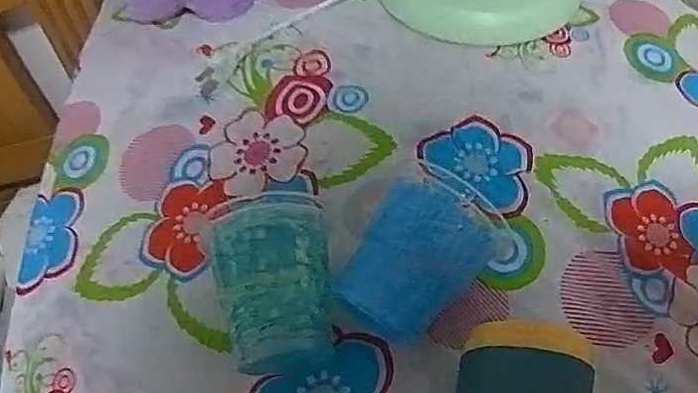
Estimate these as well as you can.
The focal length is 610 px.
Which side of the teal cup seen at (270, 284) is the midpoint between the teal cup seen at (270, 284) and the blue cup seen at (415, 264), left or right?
Right.
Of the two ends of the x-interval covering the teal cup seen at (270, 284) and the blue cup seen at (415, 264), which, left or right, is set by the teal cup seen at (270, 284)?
Left.
